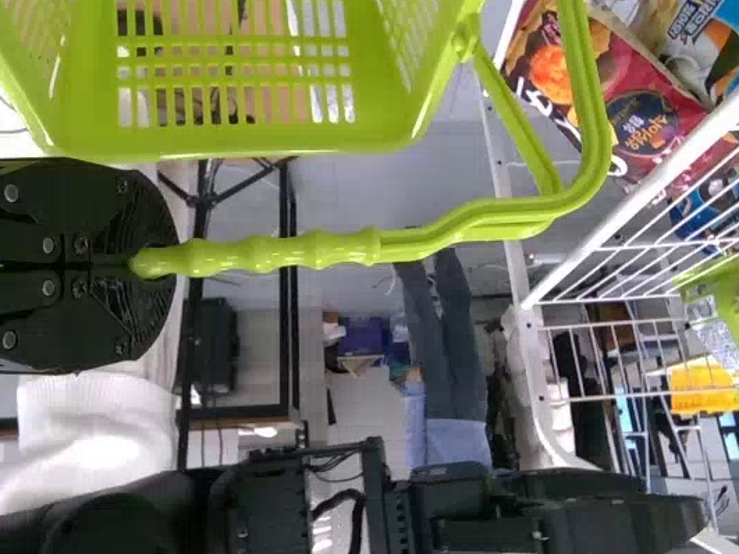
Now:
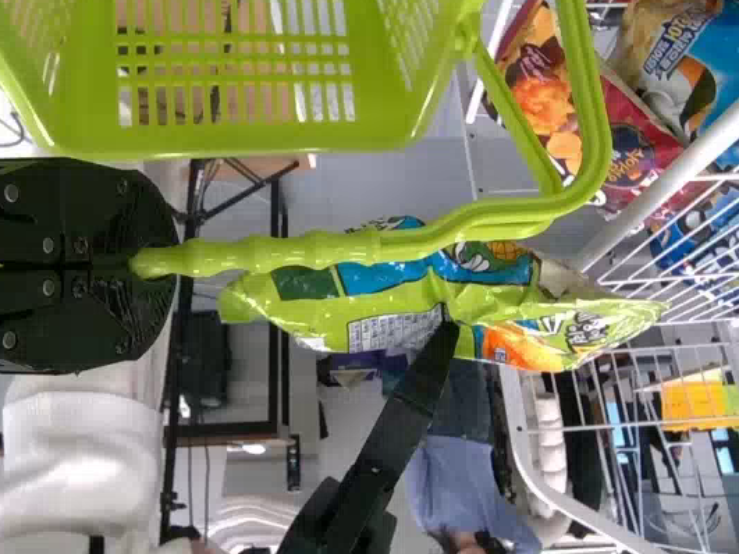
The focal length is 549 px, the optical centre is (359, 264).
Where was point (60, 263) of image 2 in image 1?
on the gripper
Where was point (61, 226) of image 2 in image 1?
on the gripper
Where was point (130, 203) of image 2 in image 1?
on the gripper
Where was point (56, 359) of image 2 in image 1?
on the gripper
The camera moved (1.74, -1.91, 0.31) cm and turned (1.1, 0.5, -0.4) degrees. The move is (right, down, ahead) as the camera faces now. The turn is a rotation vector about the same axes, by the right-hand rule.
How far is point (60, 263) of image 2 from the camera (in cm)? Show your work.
In image 1: it moves with the camera, so can't triangulate
Depth by eye ≈ 14.9 cm
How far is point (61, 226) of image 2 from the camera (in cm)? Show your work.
In image 1: it moves with the camera, so can't triangulate
Depth by eye ≈ 14.7 cm
